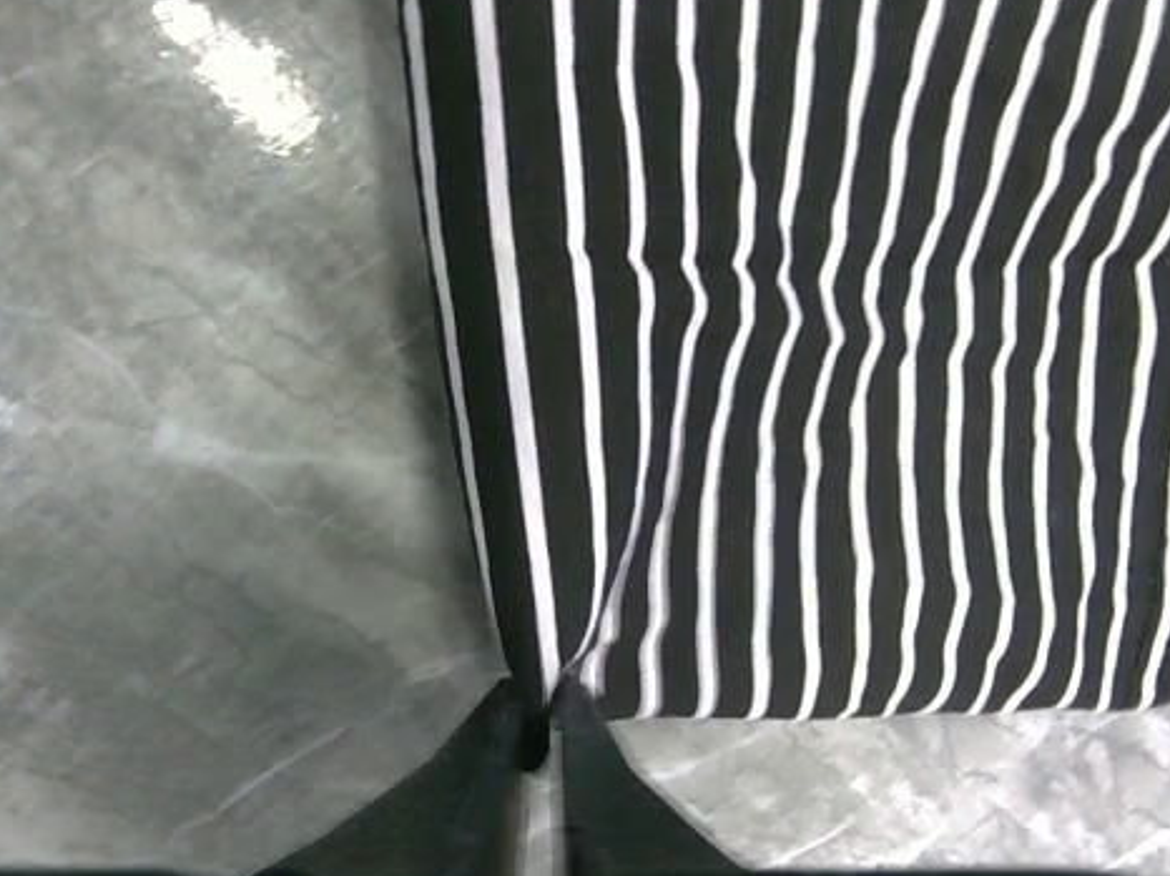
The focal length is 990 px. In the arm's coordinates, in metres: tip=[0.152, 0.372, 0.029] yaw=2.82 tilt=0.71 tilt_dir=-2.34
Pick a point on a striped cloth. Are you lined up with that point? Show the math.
Striped cloth: pixel (897, 325)
Where the gripper would land if lowered vertically: (515, 679)
Error right in the picture ≈ 0.067 m
Error up in the picture ≈ 0.056 m
Picture right, in the arm's axes = (cos(yaw), sin(yaw)) = (cos(2.82), sin(2.82)) = (-0.949, 0.316)
Picture up, in the arm's axes = (-sin(yaw), cos(yaw)) = (-0.316, -0.949)
Move = error right * picture right + error up * picture up = 0.067 * (-0.949, 0.316) + 0.056 * (-0.316, -0.949) = (-0.081, -0.032) m
Target = tip + move = (0.152, 0.372) + (-0.081, -0.032) = (0.071, 0.340) m
Length of the move = sqrt((-0.081)^2 + (-0.032)^2) = 0.087 m
Lined up (within 0.02 m)? 0.087 >= 0.02, so no
